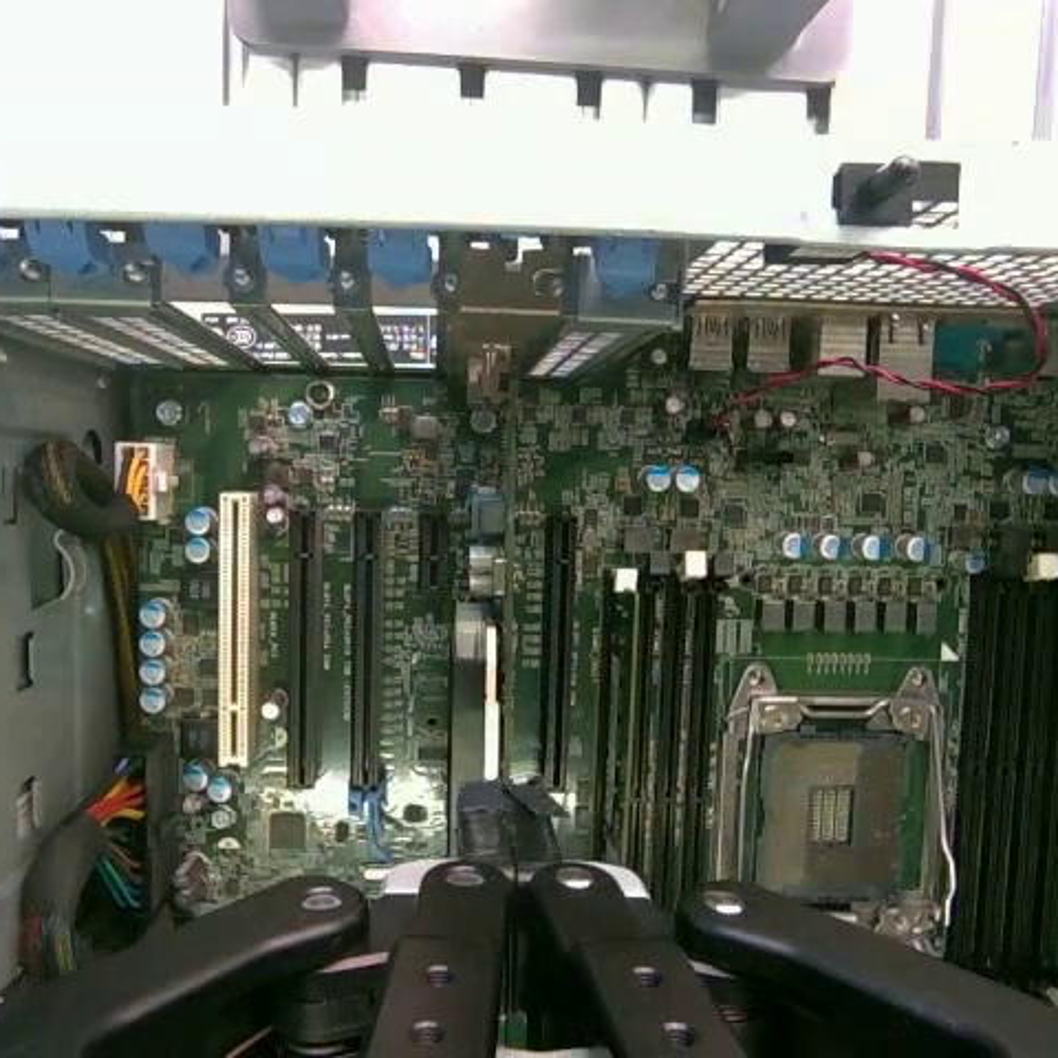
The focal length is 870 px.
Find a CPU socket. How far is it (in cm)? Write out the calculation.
Pixel: (832, 805)
Opposite edges: (715, 804), (945, 808)
Span in the image = √((945 − 715)² + (808 − 804)²) = 230 px
Real span ≈ 8.0 cm
Depth = focal length × real span ÷ span in the image = 870 × 8.0 ÷ 230 = 30.3 cm
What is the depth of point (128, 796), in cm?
25.5
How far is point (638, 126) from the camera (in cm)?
12.8
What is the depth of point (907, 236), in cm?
13.1
